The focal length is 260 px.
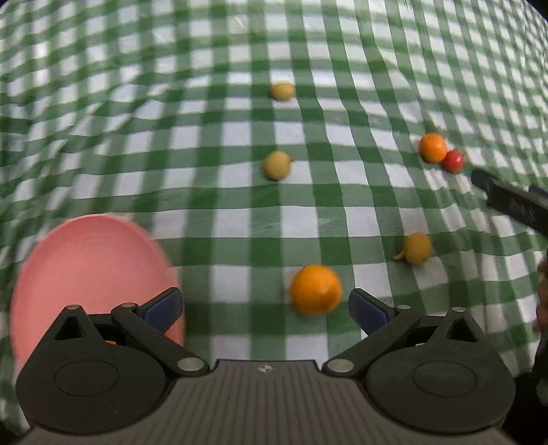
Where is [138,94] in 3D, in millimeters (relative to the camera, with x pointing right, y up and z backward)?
(-195, 202, -309)

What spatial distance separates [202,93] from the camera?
0.309 metres

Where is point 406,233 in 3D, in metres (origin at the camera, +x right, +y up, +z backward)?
(0.138, -0.005, -0.225)

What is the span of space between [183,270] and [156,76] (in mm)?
319

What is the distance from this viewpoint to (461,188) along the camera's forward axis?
0.250 meters

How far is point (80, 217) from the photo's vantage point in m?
0.199

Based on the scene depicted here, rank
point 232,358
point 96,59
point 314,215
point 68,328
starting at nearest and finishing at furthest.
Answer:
point 68,328 < point 232,358 < point 314,215 < point 96,59

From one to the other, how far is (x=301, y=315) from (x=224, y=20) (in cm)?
42.7

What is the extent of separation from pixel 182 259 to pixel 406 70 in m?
0.428

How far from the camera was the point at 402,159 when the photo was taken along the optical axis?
270 mm

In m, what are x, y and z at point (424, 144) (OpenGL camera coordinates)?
(0.198, 0.106, -0.265)

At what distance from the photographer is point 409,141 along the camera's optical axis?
0.929ft

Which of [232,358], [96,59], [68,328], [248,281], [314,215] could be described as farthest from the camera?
[96,59]

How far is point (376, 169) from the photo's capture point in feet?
0.853

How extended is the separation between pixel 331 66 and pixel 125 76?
1.085ft

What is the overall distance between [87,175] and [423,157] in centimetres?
42.0

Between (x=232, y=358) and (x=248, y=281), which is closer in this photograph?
(x=232, y=358)

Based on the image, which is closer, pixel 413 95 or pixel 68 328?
pixel 68 328

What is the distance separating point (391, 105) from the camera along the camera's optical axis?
304mm

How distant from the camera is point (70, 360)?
47 millimetres

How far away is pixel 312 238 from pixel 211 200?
10.2 cm

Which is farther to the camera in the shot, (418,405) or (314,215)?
(314,215)

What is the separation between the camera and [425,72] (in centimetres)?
30.9
